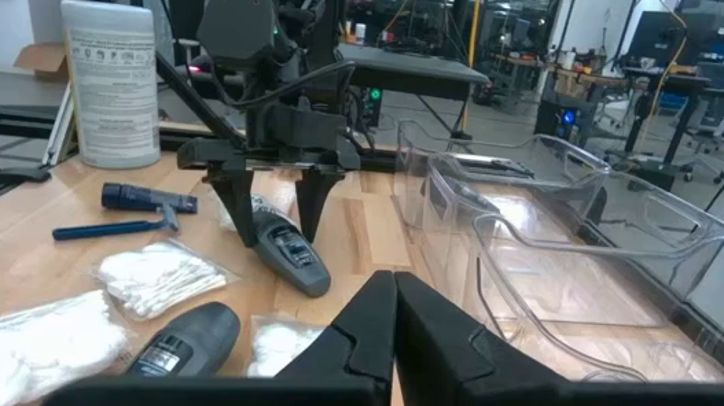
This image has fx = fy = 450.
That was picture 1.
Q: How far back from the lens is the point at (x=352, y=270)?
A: 1.5 feet.
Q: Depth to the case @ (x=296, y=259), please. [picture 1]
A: 1.3 feet.
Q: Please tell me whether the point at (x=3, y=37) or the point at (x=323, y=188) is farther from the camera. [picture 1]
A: The point at (x=3, y=37).
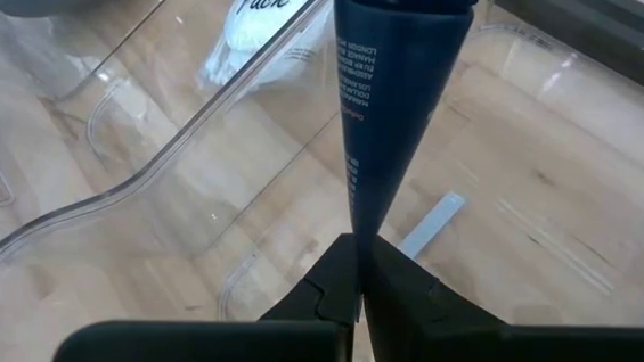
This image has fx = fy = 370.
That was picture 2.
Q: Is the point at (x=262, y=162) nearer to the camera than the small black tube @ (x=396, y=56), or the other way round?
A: The small black tube @ (x=396, y=56).
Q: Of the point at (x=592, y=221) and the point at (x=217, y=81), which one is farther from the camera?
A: The point at (x=217, y=81).
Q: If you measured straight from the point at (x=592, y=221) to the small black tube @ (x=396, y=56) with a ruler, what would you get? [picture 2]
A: 0.5 feet.
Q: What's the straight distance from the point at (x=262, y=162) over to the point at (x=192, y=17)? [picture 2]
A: 0.4 feet.
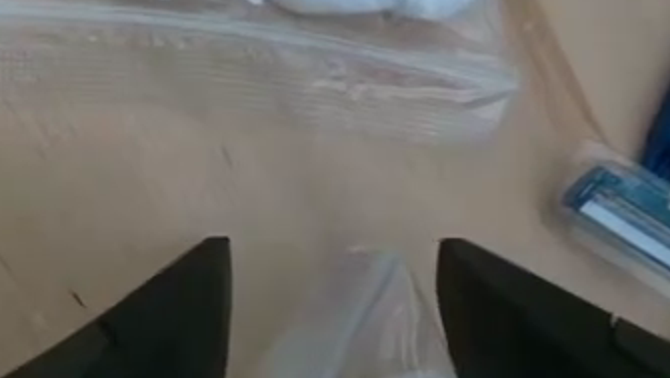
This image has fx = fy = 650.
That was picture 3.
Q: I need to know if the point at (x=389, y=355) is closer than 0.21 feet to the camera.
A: No.
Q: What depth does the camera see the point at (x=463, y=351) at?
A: 0.3 feet.
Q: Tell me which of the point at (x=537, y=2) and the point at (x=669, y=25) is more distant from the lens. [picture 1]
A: The point at (x=537, y=2).
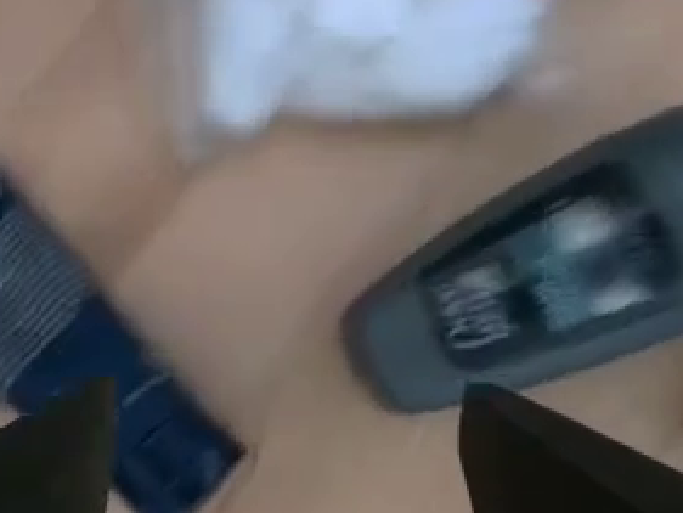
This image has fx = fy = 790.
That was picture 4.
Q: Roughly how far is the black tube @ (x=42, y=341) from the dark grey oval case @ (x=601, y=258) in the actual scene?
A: 0.4 feet.
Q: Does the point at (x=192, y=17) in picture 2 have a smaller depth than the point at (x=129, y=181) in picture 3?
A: No.
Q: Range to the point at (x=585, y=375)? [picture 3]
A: 0.2 feet.
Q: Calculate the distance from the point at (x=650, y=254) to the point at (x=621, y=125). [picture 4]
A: 0.2 feet.
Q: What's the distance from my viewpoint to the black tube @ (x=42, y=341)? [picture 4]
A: 0.6 feet.
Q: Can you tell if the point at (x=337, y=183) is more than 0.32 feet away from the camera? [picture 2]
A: Yes.
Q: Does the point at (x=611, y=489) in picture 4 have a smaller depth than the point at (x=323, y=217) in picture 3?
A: Yes.
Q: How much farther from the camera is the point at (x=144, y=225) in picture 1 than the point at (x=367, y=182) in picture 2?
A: 1.3 feet.
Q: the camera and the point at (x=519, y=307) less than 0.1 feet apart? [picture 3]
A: No.
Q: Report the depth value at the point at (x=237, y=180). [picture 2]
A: 0.7 feet.
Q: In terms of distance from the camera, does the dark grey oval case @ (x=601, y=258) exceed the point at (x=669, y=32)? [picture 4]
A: No.
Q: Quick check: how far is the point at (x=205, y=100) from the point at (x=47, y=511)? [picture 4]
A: 0.4 feet.
